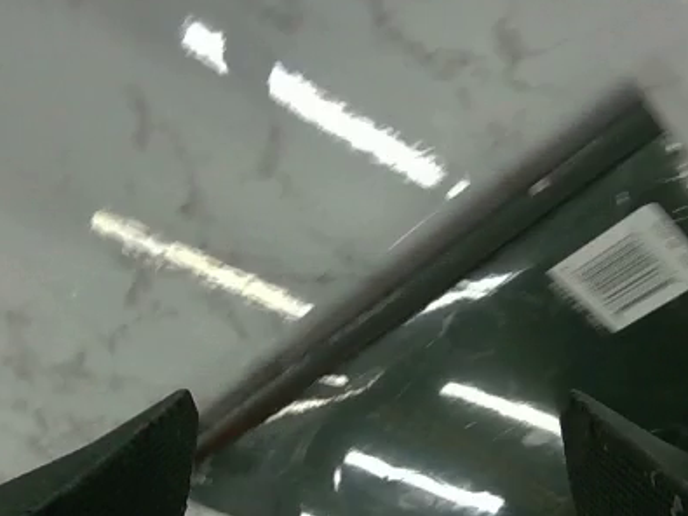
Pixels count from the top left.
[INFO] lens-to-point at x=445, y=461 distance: 26 cm
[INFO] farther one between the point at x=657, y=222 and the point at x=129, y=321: the point at x=129, y=321
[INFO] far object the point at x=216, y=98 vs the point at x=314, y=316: the point at x=314, y=316
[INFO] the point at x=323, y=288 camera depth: 22 cm
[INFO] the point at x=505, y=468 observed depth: 26 cm
